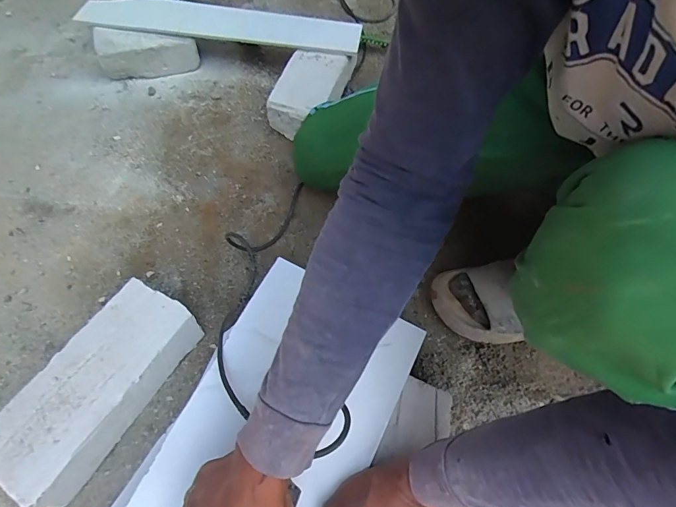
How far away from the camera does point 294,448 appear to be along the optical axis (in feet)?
0.92

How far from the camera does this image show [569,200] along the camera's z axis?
209 millimetres

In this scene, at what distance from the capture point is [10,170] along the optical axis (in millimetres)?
694

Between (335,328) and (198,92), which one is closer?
(335,328)

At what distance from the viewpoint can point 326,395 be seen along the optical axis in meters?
0.29

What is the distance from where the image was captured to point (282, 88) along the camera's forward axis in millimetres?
744

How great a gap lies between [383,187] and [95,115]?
0.78 m

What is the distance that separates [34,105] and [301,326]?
0.88m

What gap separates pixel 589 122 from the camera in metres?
0.26

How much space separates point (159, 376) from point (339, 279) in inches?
13.73

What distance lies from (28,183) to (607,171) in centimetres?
87.6

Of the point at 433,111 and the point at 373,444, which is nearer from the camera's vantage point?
the point at 433,111

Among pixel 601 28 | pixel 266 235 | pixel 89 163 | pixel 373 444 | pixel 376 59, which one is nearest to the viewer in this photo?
pixel 601 28

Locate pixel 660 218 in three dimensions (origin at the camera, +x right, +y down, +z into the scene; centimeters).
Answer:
(13.9, -1.5, 17.2)

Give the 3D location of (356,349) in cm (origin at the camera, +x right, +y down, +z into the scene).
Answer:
(1.4, 7.5, 29.5)

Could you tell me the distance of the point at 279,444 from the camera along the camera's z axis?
0.27 meters

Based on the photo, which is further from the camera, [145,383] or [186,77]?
[186,77]

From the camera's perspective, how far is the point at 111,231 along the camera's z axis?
642 millimetres

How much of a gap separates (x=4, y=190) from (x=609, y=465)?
933 mm

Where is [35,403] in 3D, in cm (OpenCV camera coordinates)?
(-36.0, 17.8, 43.6)

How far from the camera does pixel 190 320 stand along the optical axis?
49.1cm

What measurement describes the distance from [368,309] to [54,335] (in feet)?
1.73

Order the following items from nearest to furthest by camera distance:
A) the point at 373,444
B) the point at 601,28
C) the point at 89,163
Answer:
the point at 601,28, the point at 373,444, the point at 89,163
